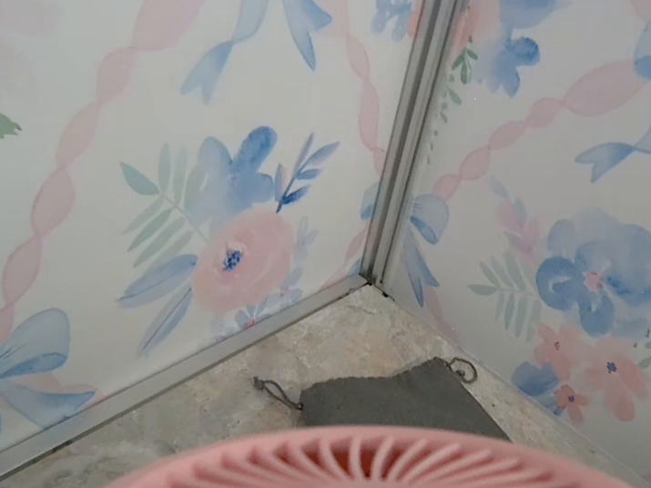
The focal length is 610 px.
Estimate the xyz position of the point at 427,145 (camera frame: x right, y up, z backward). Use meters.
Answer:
(0.131, 0.113, -0.781)

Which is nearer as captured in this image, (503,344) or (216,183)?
(216,183)

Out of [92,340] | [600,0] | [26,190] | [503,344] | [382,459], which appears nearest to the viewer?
[382,459]

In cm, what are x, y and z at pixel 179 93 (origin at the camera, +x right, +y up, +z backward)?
(-11.6, 11.1, -52.1)

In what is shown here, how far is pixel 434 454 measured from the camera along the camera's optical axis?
0.317 feet

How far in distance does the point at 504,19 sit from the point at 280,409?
0.45 metres

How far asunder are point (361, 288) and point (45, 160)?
17.22 inches

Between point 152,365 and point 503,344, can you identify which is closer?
point 152,365

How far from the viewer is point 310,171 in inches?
26.84

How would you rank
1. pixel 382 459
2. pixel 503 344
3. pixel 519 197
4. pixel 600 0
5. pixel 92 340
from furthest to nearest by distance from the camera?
pixel 503 344
pixel 519 197
pixel 600 0
pixel 92 340
pixel 382 459

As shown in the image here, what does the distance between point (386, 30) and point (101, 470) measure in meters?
0.49

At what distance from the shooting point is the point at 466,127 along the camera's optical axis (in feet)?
2.43

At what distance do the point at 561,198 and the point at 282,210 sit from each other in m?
0.31

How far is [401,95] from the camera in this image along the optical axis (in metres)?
0.74

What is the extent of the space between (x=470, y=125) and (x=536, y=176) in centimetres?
10.1

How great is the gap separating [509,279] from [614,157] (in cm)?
19.0

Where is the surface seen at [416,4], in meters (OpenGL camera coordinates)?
(0.101, 0.239, -0.685)

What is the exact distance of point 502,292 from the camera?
2.492 feet

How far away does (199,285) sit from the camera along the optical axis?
63.5 cm

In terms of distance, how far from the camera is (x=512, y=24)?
2.193 ft

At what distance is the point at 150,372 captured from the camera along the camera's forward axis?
2.071ft

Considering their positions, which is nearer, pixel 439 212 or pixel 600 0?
pixel 600 0

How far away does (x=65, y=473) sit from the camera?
0.51 meters
